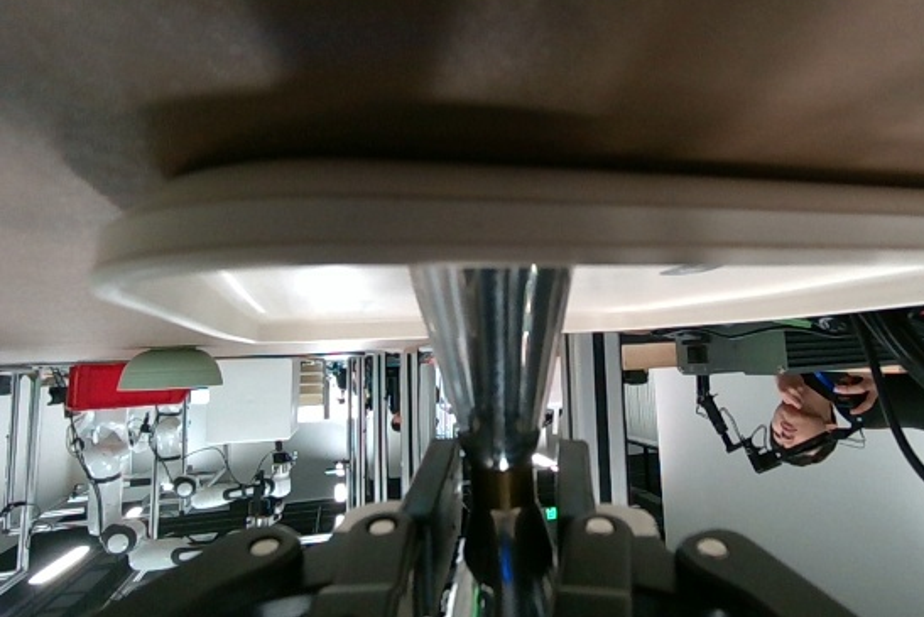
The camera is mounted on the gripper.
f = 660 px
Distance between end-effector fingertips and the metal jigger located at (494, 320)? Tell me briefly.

Measured from the fingertips, the metal jigger located at (494, 320) is 60 mm away.

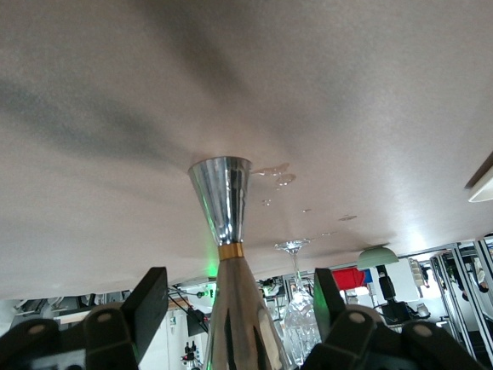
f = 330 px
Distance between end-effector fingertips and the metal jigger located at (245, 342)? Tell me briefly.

Measured from the fingertips, the metal jigger located at (245, 342) is 22 mm away.

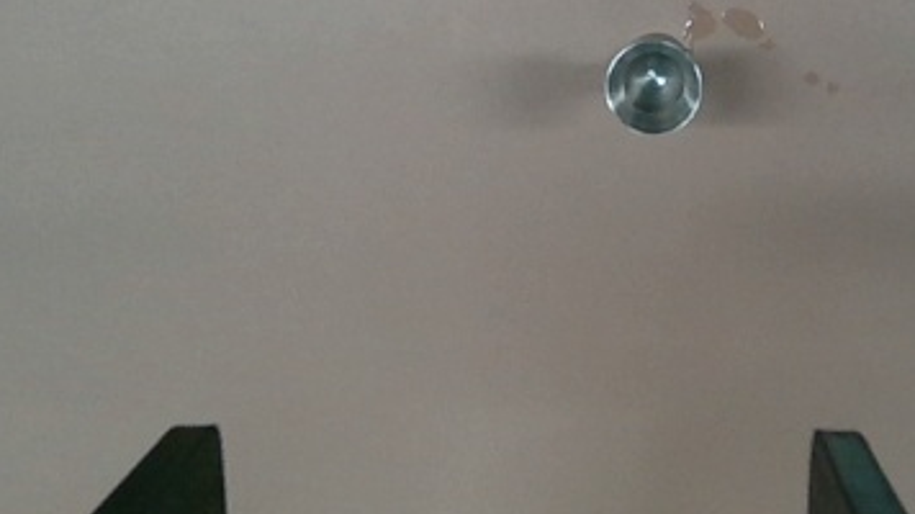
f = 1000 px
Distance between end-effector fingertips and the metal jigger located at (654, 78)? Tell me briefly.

Measured from the fingertips, the metal jigger located at (654, 78) is 340 mm away.

